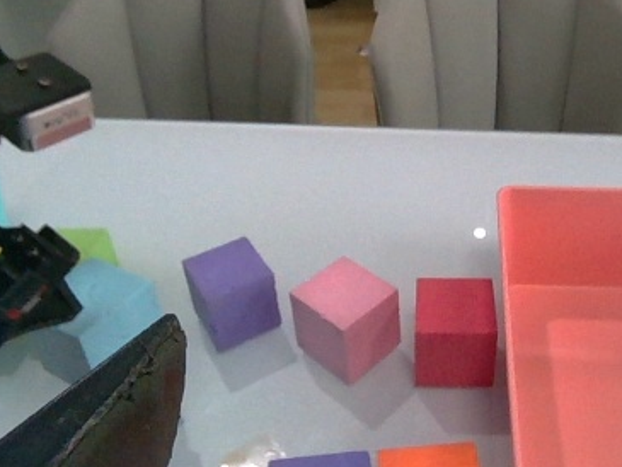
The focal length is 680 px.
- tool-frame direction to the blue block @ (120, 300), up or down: Down.
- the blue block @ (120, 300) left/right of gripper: Left.
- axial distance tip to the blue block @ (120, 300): 30.7 cm.
